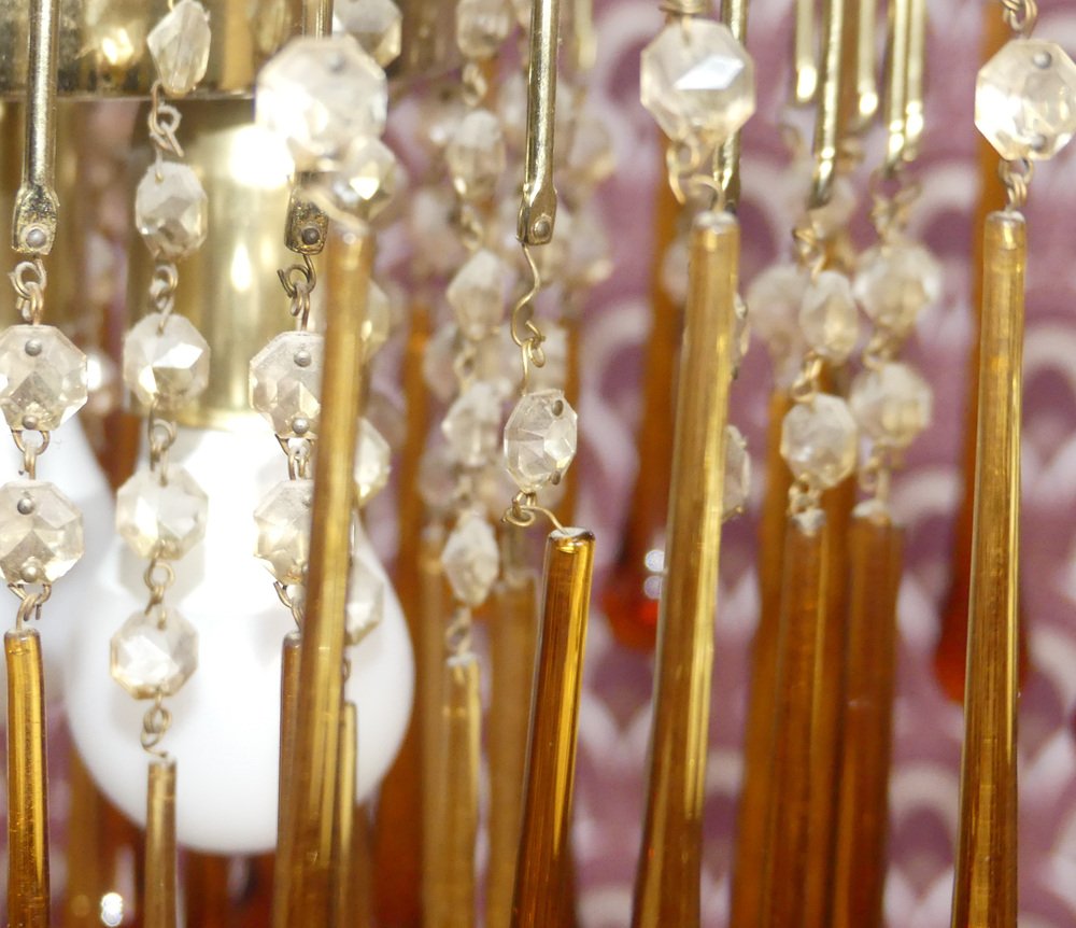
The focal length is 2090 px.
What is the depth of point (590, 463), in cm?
43.1
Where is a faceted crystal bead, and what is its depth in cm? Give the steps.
Pixel: (322, 99)
Edges: (285, 144), (362, 48)
Span in pixels = √((362 - 285)² + (144 - 48)²) = 123 px
True span ≈ 1.4 cm
Depth = focal length · true span / span in pixels = 2090 · 1.4 / 123 = 23.8 cm
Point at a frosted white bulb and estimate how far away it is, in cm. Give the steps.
Pixel: (227, 665)
Edges: (217, 853), (230, 433)
Span in pixels = √((230 - 217)² + (853 - 433)²) = 420 px
True span ≈ 6.6 cm
Depth = focal length · true span / span in pixels = 2090 · 6.6 / 420 = 32.8 cm
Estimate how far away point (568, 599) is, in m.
0.269
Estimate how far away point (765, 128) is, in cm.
41.6
